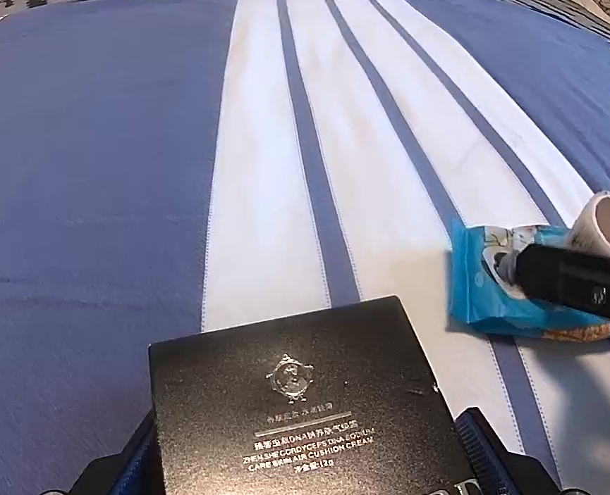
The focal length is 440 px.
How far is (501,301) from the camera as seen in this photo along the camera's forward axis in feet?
0.427

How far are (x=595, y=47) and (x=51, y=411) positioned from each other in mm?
762

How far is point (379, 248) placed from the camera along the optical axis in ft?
0.538

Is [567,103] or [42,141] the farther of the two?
[567,103]

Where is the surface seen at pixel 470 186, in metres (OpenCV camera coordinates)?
(0.078, -0.031, 0.195)

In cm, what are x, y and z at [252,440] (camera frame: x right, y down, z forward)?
(-1.2, 4.3, 9.0)

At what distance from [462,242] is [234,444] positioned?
0.340ft

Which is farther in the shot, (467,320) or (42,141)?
(42,141)

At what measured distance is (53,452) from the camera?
10.0 centimetres

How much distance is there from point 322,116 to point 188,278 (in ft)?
0.428

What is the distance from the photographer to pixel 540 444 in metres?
0.108

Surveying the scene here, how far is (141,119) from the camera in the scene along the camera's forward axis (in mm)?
228

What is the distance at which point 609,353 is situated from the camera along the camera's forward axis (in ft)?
0.428

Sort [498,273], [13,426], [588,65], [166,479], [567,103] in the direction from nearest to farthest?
[166,479] → [13,426] → [498,273] → [567,103] → [588,65]

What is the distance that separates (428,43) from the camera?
346 millimetres

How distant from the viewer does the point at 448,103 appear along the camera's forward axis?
25.8 cm

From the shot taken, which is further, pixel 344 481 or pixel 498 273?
pixel 498 273

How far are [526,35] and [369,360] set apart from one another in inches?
19.99

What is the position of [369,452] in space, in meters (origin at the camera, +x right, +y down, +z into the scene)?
(0.014, 0.045, 0.088)

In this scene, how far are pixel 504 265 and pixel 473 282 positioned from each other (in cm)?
1.4

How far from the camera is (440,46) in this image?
0.344m

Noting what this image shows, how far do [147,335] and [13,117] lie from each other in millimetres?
218

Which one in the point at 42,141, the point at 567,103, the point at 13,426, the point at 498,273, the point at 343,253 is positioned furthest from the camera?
the point at 567,103
